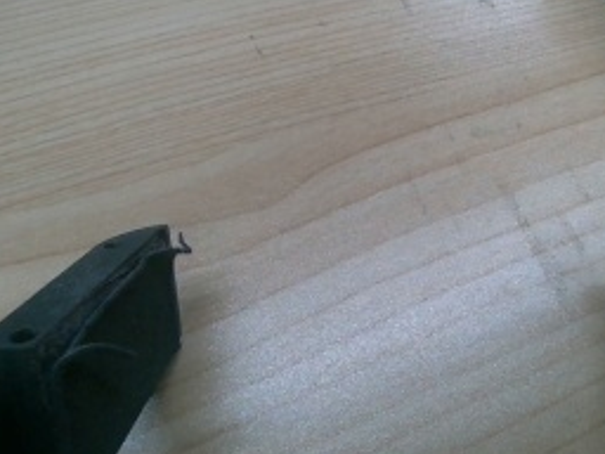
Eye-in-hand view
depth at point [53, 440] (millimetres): 61
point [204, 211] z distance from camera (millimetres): 117
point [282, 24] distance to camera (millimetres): 139
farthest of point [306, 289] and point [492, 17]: point [492, 17]
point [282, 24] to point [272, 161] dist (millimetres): 44
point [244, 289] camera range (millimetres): 108
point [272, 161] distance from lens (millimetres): 121
